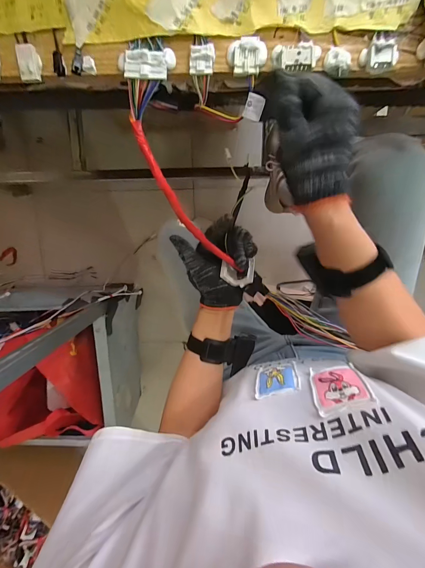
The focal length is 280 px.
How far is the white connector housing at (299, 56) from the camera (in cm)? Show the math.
Endpoints: (270, 58), (321, 54)
Actual size ≈ 4.6 cm
Size in pixels = √((321 - 270)² + (58 - 54)²) = 51 px
Distance from the camera = focal length × actual size / size in pixels = 280 × 4.6 / 51 = 25.3 cm
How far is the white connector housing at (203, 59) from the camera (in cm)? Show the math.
Endpoints: (203, 44), (203, 75)
Actual size ≈ 2.9 cm
Size in pixels = 75 - 44 = 31 px
Distance from the camera = focal length × actual size / size in pixels = 280 × 2.9 / 31 = 26.2 cm
